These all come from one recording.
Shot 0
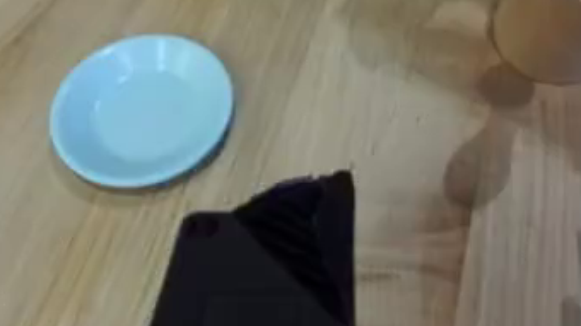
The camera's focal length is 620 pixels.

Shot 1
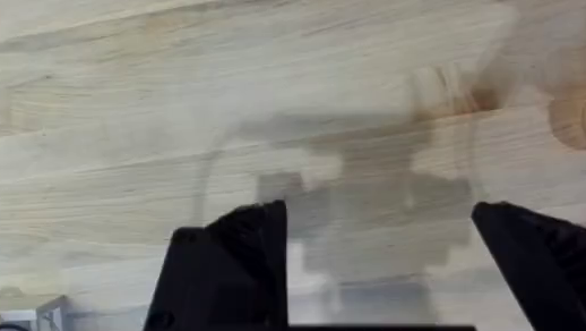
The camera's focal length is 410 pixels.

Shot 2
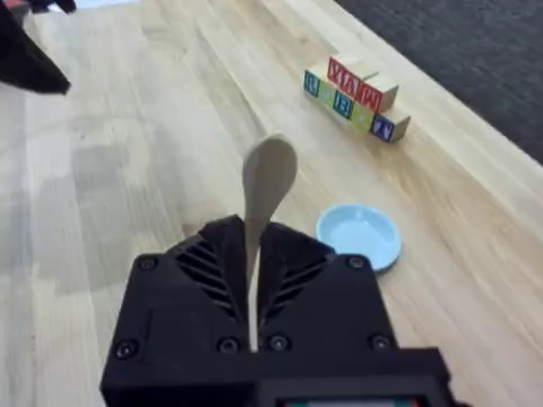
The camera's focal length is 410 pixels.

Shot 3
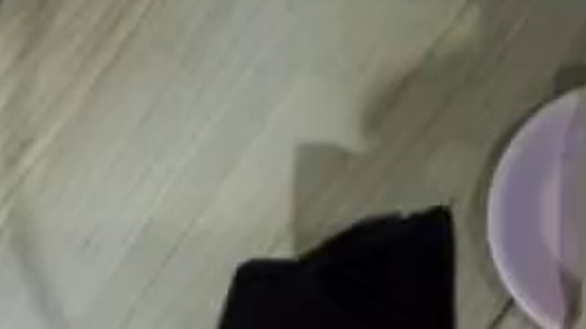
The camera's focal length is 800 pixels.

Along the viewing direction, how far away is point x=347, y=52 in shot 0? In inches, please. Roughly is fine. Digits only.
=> 12
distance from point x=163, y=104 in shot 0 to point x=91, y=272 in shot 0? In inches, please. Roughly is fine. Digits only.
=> 3
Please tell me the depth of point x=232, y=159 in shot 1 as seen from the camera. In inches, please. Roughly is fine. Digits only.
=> 15
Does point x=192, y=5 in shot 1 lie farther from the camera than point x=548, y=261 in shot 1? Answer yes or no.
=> Yes.
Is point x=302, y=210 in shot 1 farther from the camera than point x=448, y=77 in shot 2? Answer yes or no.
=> No.
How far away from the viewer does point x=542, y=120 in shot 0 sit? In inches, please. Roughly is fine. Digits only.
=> 11
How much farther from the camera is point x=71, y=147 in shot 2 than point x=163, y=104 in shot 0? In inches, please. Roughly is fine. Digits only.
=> 7
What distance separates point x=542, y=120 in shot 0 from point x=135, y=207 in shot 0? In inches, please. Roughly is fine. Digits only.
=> 7
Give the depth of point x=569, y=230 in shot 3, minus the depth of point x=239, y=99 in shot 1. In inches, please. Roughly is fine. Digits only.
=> -6
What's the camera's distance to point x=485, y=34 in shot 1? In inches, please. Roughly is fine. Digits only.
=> 14
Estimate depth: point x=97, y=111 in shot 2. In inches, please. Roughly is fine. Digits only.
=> 20
